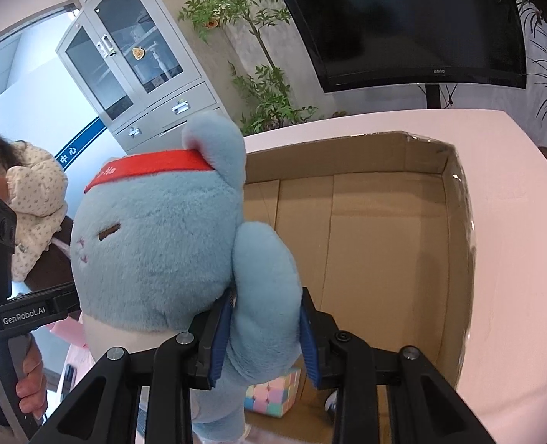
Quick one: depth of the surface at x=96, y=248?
3.3 inches

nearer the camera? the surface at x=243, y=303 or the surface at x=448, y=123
The surface at x=243, y=303

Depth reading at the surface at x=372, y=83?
31.0 inches

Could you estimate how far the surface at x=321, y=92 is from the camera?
42.5 inches

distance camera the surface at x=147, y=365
2.5 inches

